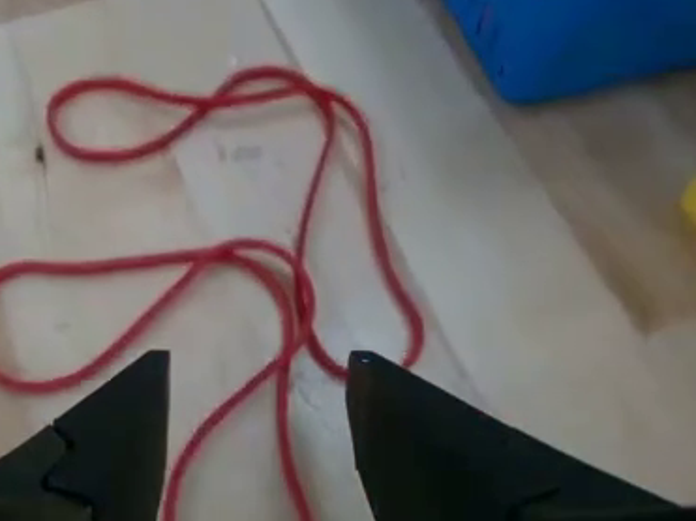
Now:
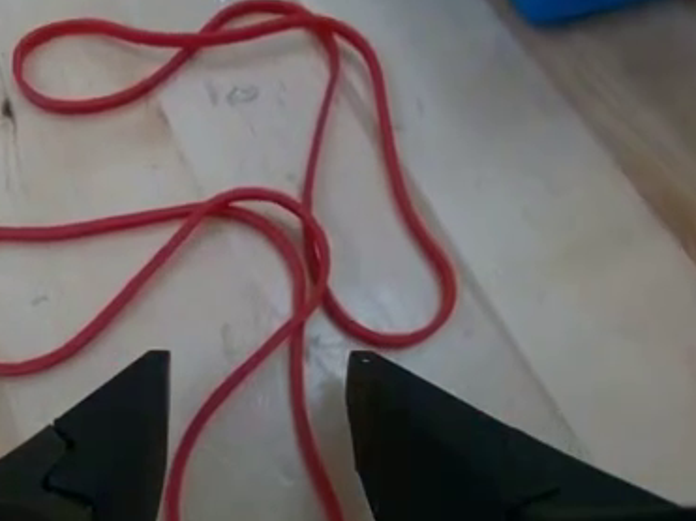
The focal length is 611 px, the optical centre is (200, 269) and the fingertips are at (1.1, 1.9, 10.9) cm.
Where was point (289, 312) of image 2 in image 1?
[278, 349]
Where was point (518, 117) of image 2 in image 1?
[491, 184]
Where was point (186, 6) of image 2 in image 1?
[199, 66]
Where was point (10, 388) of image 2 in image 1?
[33, 403]
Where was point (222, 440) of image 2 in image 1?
[215, 460]
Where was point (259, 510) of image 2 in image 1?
out of view
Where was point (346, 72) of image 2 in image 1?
[340, 137]
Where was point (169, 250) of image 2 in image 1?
[178, 289]
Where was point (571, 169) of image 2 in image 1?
[533, 236]
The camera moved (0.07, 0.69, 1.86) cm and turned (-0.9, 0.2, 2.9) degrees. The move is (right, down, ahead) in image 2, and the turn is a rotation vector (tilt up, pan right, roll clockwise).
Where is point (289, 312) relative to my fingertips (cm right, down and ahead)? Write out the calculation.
Match in image 1: (278, 349)
Lens distortion: small
Without the rotation = (278, 349) rotated by (0.9, -0.2, -2.9) degrees = (279, 335)
Shift in y = 335 - 312 = 23 px
Pixels from centre = 335 - 269 = 66 px
Depth = (focal length × move down - pixels from centre × move ahead) / shift = (611 × 0.69 - 66 × 1.86) / 23 = (421.59 - 122.76) / 23 = 298.83 / 23 = 13.0 cm
Right of the camera = (x - centre x) × depth / focal length = (289 - 200) × 13.0 / 611 = 1.9 cm
Down from the camera = (y - centre y) × depth / focal length = (312 - 269) × 13.0 / 611 = 0.9 cm
Offset = (right, down, depth) - fingertips = (1.9, 0.9, 13.0) - (1.1, 1.9, 10.9) = (0.8, -1.0, 2.1) cm
Between the fingers? no
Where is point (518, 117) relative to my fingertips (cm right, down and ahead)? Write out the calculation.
Match in image 1: (491, 184)
Lens distortion: small
Without the rotation = (491, 184) rotated by (0.9, -0.2, -2.9) degrees = (484, 160)
Shift in y = 160 - 117 = 43 px
Pixels from centre = 160 - 269 = -109 px
Depth = (focal length × move down - pixels from centre × move ahead) / shift = (611 × 0.69 - (-109) × 1.86) / 43 = (421.59 - (-202.74)) / 43 = 624.33 / 43 = 14.5 cm
Right of the camera = (x - centre x) × depth / focal length = (518 - 200) × 14.5 / 611 = 7.5 cm
Down from the camera = (y - centre y) × depth / focal length = (117 - 269) × 14.5 / 611 = -3.6 cm
Offset = (right, down, depth) - fingertips = (7.5, -3.6, 14.5) - (1.1, 1.9, 10.9) = (6.4, -5.5, 3.6) cm
Between the fingers? no
